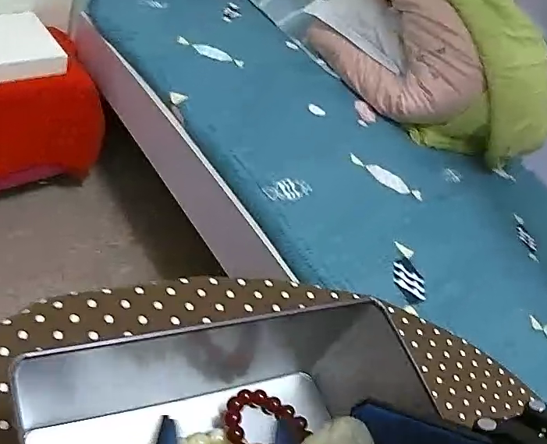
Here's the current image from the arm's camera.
Point (205, 258) farther than point (349, 401) by (cm)?
Answer:
102.5
Guess how far point (513, 150) is from the lens. Report lengths in cm.
Answer:
122.6
Of the two, point (238, 348) and point (364, 64), which one is farther back?
Answer:
point (364, 64)
How much is the distance from point (513, 150) to point (249, 53) (cm)?
Answer:
75.9
Find the depth of point (249, 53). Report lengths in cm.
Answer:
118.9
